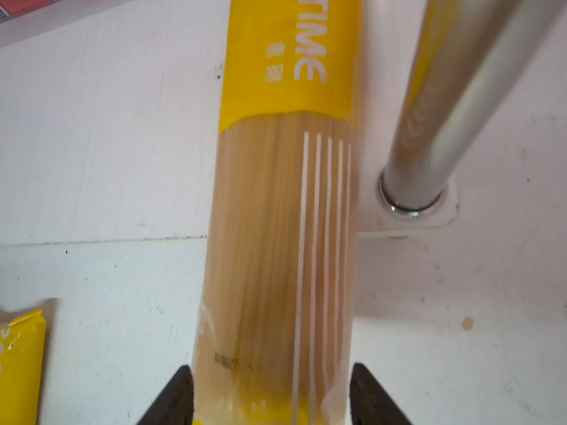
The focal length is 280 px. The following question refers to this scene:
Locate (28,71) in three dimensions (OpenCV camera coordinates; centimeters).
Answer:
(-24.2, -12.6, 25.7)

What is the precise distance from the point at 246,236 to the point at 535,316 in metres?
0.18

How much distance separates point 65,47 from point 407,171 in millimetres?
310

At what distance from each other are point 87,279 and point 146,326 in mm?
83

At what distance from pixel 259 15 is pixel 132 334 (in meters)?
0.24

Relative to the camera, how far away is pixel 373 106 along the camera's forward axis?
0.523ft

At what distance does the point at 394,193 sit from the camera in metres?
0.13

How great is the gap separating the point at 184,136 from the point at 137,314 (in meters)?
0.15

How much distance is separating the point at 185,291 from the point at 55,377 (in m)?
0.15

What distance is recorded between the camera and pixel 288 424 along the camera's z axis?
10.3 cm

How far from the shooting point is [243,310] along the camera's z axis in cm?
11.4

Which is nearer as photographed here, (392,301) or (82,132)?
(392,301)

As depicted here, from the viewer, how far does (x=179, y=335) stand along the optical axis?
22.4cm

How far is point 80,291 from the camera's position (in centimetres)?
26.0

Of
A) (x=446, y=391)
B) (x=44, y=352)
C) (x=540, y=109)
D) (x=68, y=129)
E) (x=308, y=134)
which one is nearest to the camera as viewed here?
(x=308, y=134)

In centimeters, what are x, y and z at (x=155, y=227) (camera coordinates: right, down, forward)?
(-8.3, 0.9, 17.8)

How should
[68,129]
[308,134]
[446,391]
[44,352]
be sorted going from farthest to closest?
[44,352] > [68,129] > [446,391] > [308,134]

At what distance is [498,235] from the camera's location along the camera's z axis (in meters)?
0.19

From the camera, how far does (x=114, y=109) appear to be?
0.21m

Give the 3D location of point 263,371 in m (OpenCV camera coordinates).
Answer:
(-0.008, 0.057, 0.108)

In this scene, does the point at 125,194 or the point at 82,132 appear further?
the point at 82,132

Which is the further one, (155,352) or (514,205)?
(155,352)

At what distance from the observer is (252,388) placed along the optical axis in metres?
0.11
